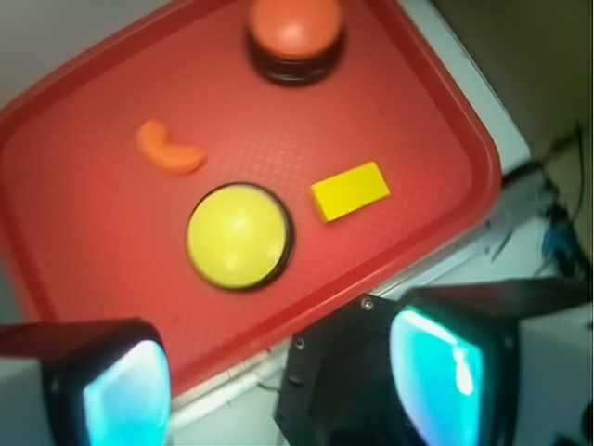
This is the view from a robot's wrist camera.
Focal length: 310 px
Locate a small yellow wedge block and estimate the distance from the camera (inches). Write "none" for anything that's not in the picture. 350,190, 10 inches
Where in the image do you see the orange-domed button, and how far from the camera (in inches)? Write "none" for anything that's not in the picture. 295,32, 9 inches
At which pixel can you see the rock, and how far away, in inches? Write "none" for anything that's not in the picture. none
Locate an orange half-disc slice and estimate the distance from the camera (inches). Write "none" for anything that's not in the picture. 167,149, 10 inches
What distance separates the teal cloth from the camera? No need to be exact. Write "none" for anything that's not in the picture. none
